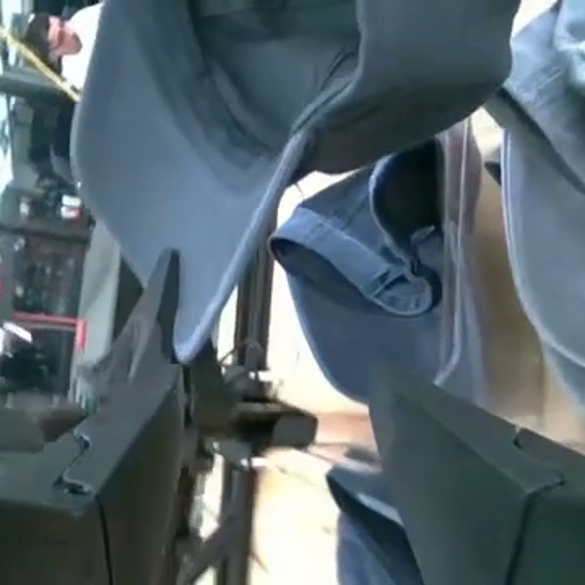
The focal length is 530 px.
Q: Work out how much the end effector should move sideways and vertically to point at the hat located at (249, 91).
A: 0.2 inches to the left, 2.3 inches up
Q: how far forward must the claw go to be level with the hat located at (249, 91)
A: 7.3 inches
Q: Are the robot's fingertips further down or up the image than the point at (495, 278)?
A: down
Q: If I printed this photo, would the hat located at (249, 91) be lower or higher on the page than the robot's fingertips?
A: higher
